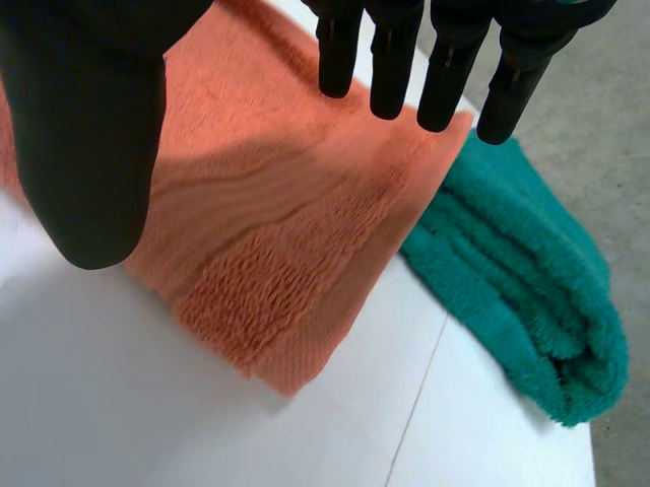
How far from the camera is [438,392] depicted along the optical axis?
0.633 ft

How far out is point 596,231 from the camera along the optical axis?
0.584m

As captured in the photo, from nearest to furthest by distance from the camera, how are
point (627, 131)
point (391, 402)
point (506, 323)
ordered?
point (391, 402) → point (506, 323) → point (627, 131)

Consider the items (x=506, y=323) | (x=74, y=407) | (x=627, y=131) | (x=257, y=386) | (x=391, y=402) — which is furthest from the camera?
(x=627, y=131)

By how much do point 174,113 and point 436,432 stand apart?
189 millimetres

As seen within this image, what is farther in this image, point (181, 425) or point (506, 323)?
point (506, 323)

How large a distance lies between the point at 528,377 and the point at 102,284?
0.210 meters

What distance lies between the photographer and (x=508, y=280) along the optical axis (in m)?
0.221

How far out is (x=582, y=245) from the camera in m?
0.326

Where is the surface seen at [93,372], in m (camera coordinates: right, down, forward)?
(-0.066, 0.038, 0.115)

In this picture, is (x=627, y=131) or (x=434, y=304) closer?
(x=434, y=304)

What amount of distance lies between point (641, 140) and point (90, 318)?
64.1 centimetres

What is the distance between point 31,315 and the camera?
0.373 ft

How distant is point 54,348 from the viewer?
0.112 metres

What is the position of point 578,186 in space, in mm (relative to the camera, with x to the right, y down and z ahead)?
(368, -78, 569)

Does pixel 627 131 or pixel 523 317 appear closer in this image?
pixel 523 317

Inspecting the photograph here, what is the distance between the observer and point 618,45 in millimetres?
483

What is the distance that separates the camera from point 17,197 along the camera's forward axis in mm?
127

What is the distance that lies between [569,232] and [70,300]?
339 millimetres

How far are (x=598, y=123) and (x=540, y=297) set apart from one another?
1.445ft

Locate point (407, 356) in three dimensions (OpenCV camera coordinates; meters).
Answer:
(0.042, 0.057, 0.195)

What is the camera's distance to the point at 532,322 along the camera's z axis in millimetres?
216

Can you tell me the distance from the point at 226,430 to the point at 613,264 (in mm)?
660
